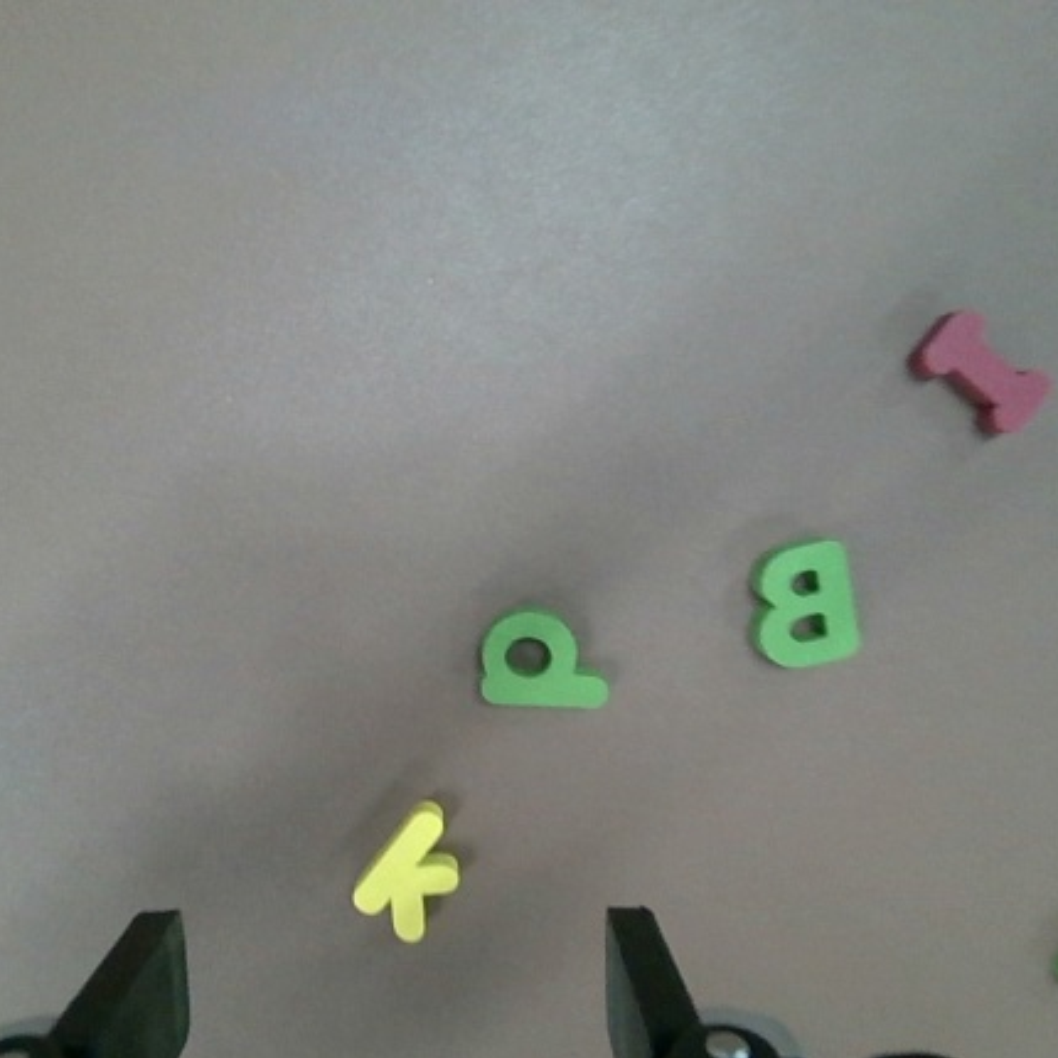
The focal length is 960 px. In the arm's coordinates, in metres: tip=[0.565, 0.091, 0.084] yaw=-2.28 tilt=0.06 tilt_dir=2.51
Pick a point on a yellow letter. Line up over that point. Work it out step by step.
Yellow letter: at (404, 869)
Spot straight below the gripper: (412, 762)
Error right in the image ≈ -0.003 m
Error up in the image ≈ -0.026 m
Image right, in the arm's axes = (cos(yaw), sin(yaw)) = (cos(-2.28), sin(-2.28)) = (-0.651, -0.759)
Image up, in the arm's axes = (-sin(yaw), cos(yaw)) = (0.759, -0.651)
Move = error right × image right + error up × image up = -0.003 × (-0.651, -0.759) + (-0.026) × (0.759, -0.651) = (-0.018, 0.019) m
Goal = tip + move = (0.565, 0.091) + (-0.018, 0.019) = (0.547, 0.110) m
Length of the move = √((-0.018)² + 0.019²) = 0.026 m
Lined up before the move (within 0.02 m)? 0.026 ≥ 0.02, so no
